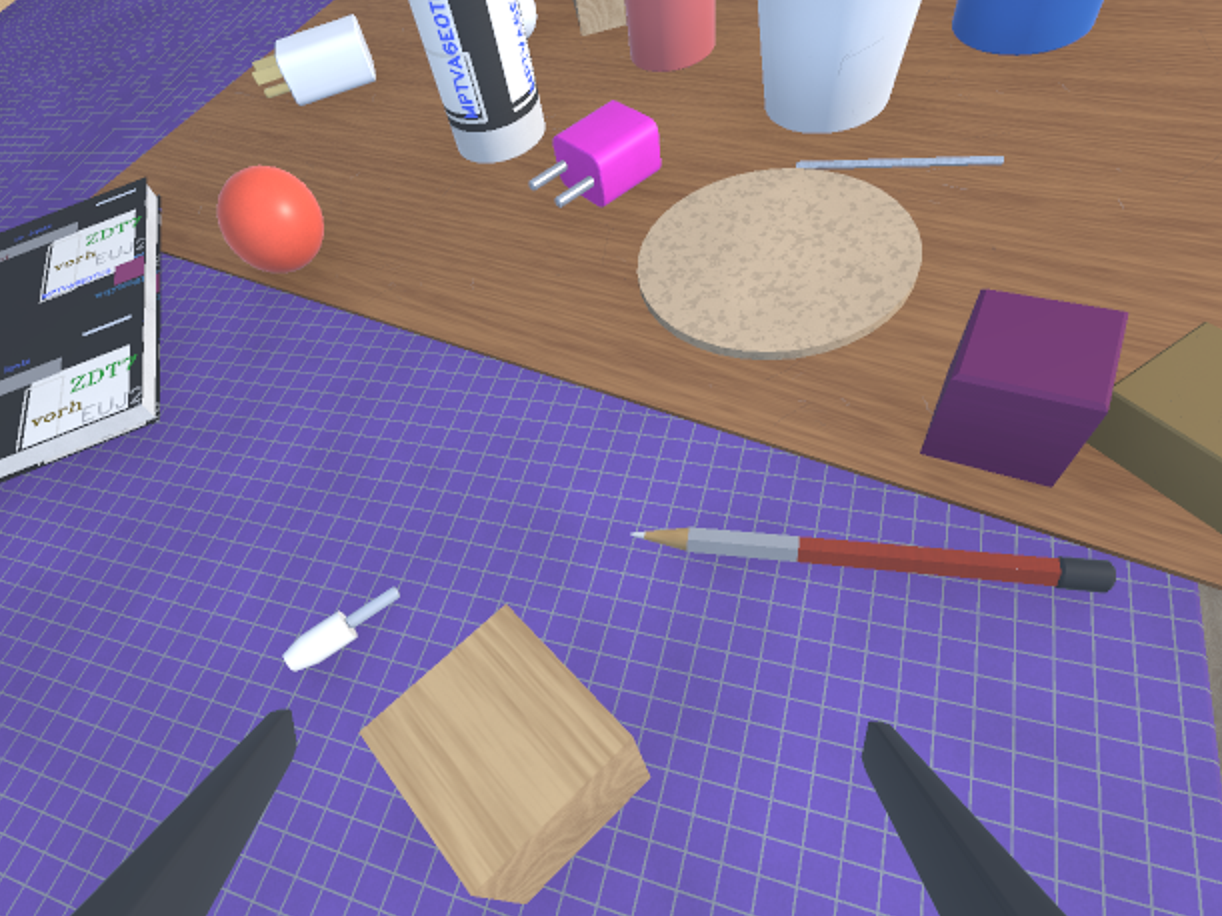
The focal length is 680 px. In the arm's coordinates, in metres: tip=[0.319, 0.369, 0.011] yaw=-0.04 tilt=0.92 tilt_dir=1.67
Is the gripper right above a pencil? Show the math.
Pencil: at (895, 557)
Spot straight below the gripper: (647, 832)
Error right in the image ≈ 0.070 m
Error up in the image ≈ 0.068 m
Image right, in the arm's axes = (cos(yaw), sin(yaw)) = (cos(-0.04), sin(-0.04)) = (0.999, -0.040)
Image up, in the arm's axes = (-sin(yaw), cos(yaw)) = (0.040, 0.999)
Move = error right × image right + error up × image up = 0.070 × (0.999, -0.040) + 0.068 × (0.040, 0.999) = (0.073, 0.065) m
New position = tip + move = (0.319, 0.369) + (0.073, 0.065) = (0.392, 0.434) m
Length of the move = √(0.073² + 0.065²) = 0.098 m
Lined up (within 0.02 m)? 0.098 ≥ 0.02, so no
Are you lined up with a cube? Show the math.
Cube: at (507, 759)
Spot straight below the gripper: (647, 832)
Error right in the image ≈ -0.024 m
Error up in the image ≈ 0.009 m
Image right, in the arm's axes = (cos(yaw), sin(yaw)) = (cos(-0.04), sin(-0.04)) = (0.999, -0.040)
Image up, in the arm's axes = (-sin(yaw), cos(yaw)) = (0.040, 0.999)
Move = error right × image right + error up × image up = -0.024 × (0.999, -0.040) + 0.009 × (0.040, 0.999) = (-0.024, 0.010) m
New position = tip + move = (0.319, 0.369) + (-0.024, 0.010) = (0.295, 0.379) m
Length of the move = √((-0.024)² + 0.010²) = 0.026 m
Lined up (within 0.02 m)? 0.026 ≥ 0.02, so no
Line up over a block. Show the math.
Block: at (1213, 439)
Spot straight below the gripper: (647, 832)
Error right in the image ≈ 0.147 m
Error up in the image ≈ 0.087 m
Image right, in the arm's axes = (cos(yaw), sin(yaw)) = (cos(-0.04), sin(-0.04)) = (0.999, -0.040)
Image up, in the arm's axes = (-sin(yaw), cos(yaw)) = (0.040, 0.999)
Move = error right × image right + error up × image up = 0.147 × (0.999, -0.040) + 0.087 × (0.040, 0.999) = (0.150, 0.081) m
New position = tip + move = (0.319, 0.369) + (0.150, 0.081) = (0.469, 0.450) m
Length of the move = √(0.150² + 0.081²) = 0.170 m
Already lined up (within 0.02 m)? 0.170 ≥ 0.02, so no
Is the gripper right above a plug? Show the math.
Plug: at (333, 633)
Spot straight below the gripper: (647, 832)
Error right in the image ≈ -0.091 m
Error up in the image ≈ 0.054 m
Image right, in the arm's axes = (cos(yaw), sin(yaw)) = (cos(-0.04), sin(-0.04)) = (0.999, -0.040)
Image up, in the arm's axes = (-sin(yaw), cos(yaw)) = (0.040, 0.999)
Move = error right × image right + error up × image up = -0.091 × (0.999, -0.040) + 0.054 × (0.040, 0.999) = (-0.089, 0.058) m
New position = tip + move = (0.319, 0.369) + (-0.089, 0.058) = (0.230, 0.427) m
Length of the move = √((-0.089)² + 0.058²) = 0.106 m
Lined up (within 0.02 m)? 0.106 ≥ 0.02, so no
